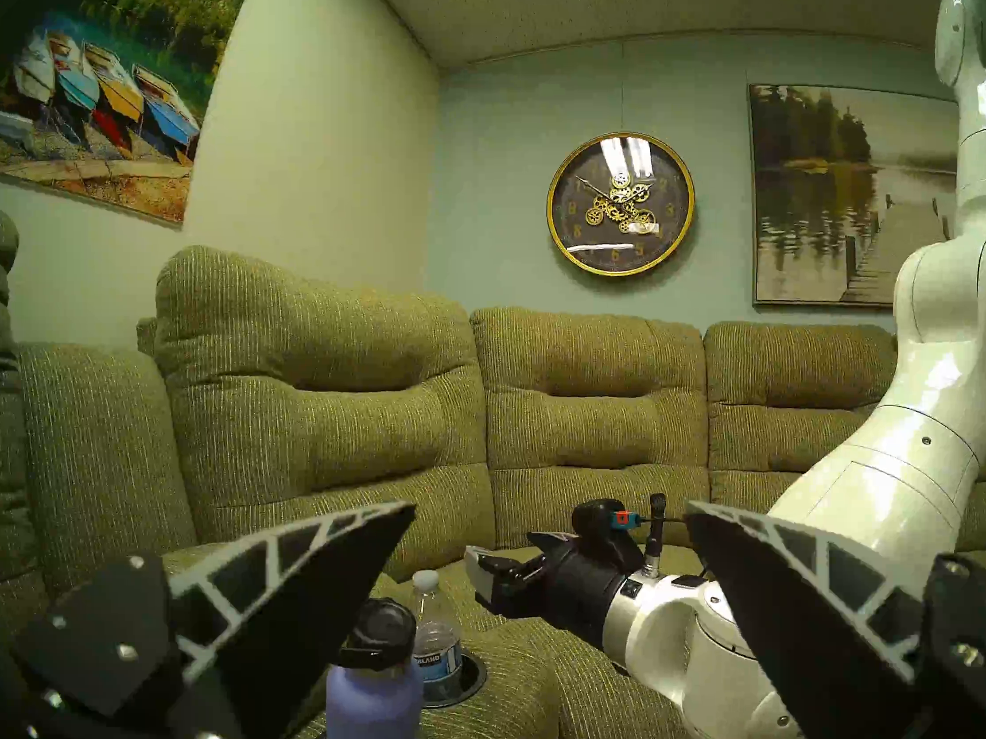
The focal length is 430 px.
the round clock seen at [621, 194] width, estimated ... 23.3 inches
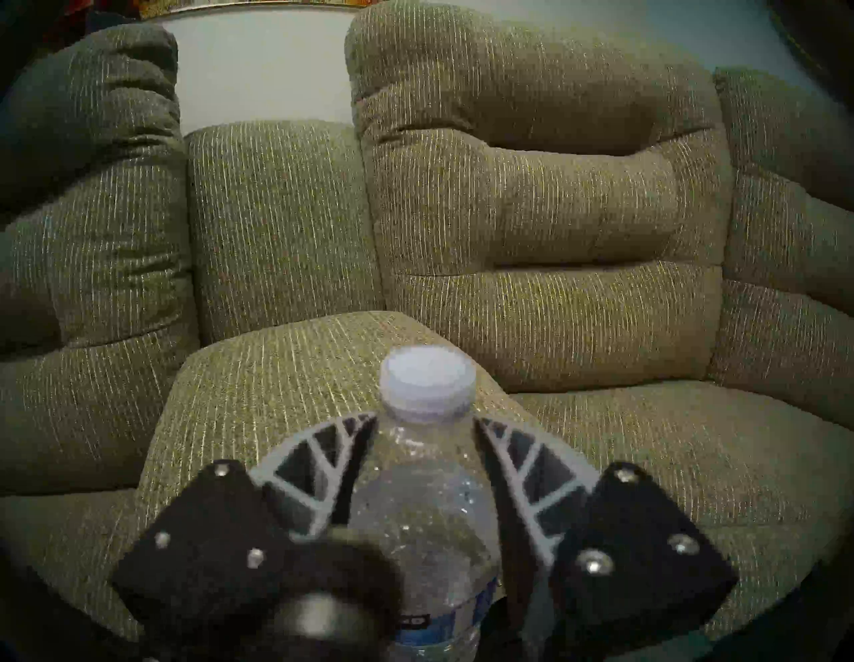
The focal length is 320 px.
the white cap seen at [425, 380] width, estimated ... 1.1 inches
